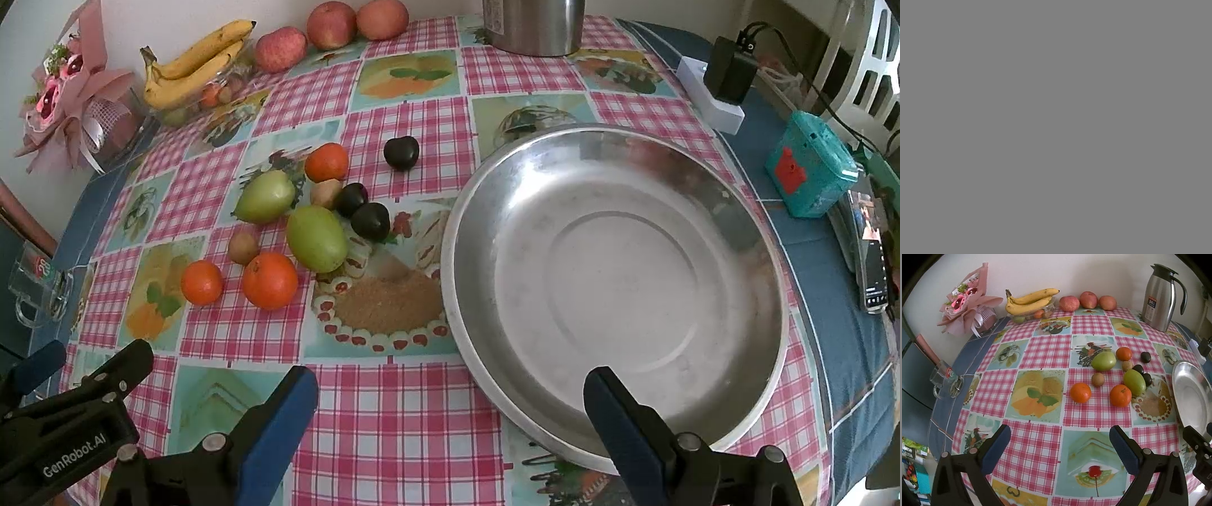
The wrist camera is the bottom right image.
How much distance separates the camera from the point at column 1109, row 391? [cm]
21.3 centimeters
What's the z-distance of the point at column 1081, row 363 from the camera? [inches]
10.0 inches
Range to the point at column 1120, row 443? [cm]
8.0 centimeters
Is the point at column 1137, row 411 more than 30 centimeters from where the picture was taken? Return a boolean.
false
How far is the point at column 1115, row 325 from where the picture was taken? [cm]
30.4 centimeters
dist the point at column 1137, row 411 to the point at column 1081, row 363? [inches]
6.1 inches
